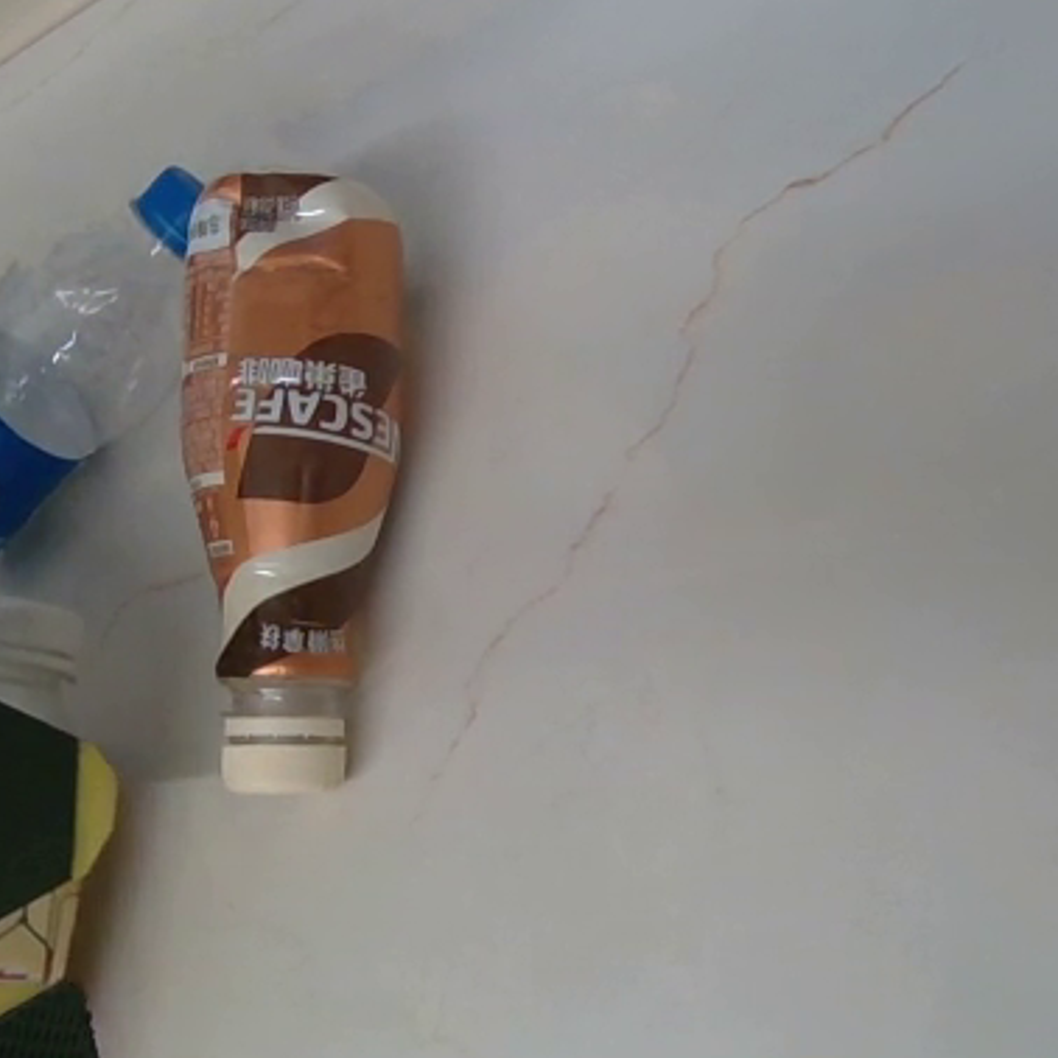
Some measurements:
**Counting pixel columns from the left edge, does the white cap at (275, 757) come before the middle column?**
yes

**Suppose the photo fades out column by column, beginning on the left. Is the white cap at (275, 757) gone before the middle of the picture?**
yes

